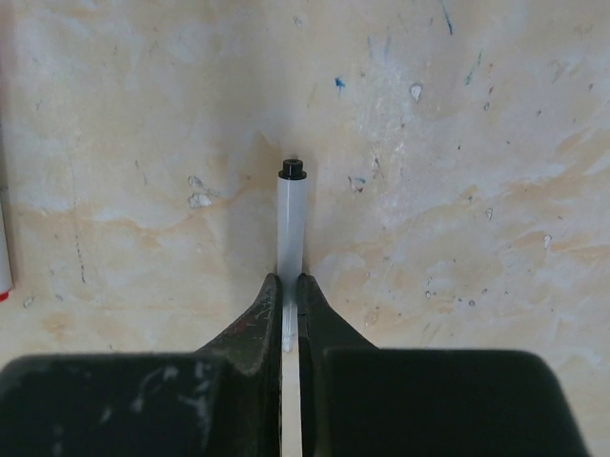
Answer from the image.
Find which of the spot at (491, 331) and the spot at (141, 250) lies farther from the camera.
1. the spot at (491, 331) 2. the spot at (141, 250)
1. the spot at (491, 331)
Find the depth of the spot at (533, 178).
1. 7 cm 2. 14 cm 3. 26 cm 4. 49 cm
2. 14 cm
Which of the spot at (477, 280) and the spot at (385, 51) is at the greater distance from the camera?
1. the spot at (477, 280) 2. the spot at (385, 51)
1. the spot at (477, 280)
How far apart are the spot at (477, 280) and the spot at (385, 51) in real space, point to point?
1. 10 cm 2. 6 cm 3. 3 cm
1. 10 cm
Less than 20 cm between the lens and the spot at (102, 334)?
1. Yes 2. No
1. Yes
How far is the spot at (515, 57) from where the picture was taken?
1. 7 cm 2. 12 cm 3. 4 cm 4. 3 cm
2. 12 cm
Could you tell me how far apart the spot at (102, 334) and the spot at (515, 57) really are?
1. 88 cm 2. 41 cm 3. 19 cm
3. 19 cm
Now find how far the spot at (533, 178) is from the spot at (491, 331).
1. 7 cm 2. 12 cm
1. 7 cm
